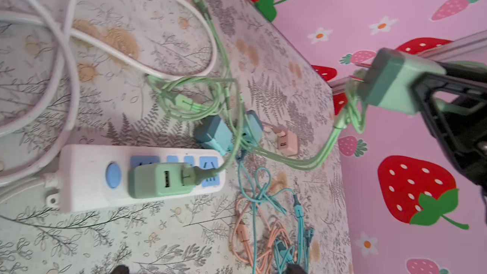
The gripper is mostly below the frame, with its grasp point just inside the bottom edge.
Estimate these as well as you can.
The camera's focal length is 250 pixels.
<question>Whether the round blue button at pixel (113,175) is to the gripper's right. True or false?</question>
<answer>False.</answer>
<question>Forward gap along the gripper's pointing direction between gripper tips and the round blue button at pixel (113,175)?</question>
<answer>0.116 m ahead.</answer>
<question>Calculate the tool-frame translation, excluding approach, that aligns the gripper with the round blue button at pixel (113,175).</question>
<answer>The gripper should go 0.084 m to the left and 0.042 m down.</answer>
